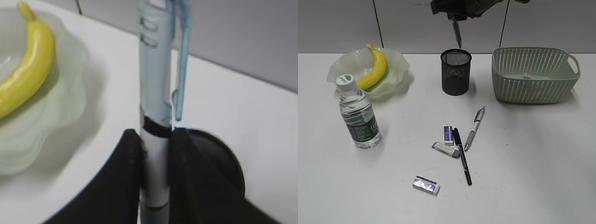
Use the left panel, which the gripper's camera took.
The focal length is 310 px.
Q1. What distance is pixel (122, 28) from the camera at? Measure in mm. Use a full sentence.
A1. Measured from the camera, pixel (122, 28) is 440 millimeters away.

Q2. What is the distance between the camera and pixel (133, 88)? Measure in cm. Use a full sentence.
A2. Relative to the camera, pixel (133, 88) sits at a depth of 38.4 centimeters.

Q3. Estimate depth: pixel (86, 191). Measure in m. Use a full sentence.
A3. Looking through the camera, pixel (86, 191) is about 0.079 meters away.

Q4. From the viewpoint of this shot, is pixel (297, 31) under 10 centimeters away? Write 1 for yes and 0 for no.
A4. 0

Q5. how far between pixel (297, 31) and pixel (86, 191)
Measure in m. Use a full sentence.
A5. distance from pixel (297, 31) to pixel (86, 191) is roughly 0.297 meters

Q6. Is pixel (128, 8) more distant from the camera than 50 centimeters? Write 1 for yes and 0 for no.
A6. 0

